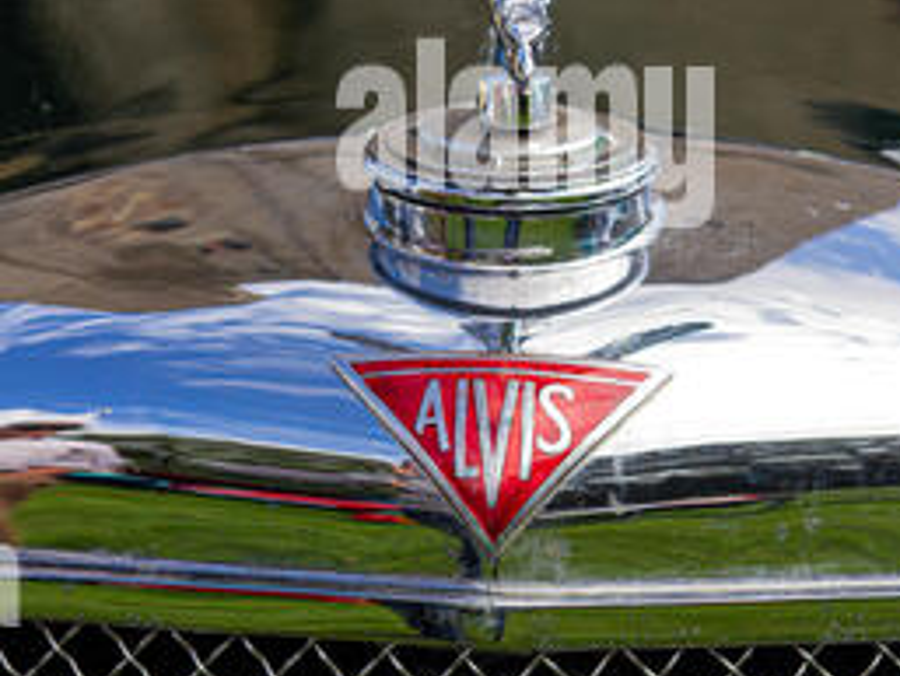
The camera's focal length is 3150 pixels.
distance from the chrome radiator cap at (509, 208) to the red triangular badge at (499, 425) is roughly 2.0 inches
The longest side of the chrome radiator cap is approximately 2.6 inches.
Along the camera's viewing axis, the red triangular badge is 27.3 inches out.
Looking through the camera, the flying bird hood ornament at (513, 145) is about 28.1 inches away.
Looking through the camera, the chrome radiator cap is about 27.9 inches away.
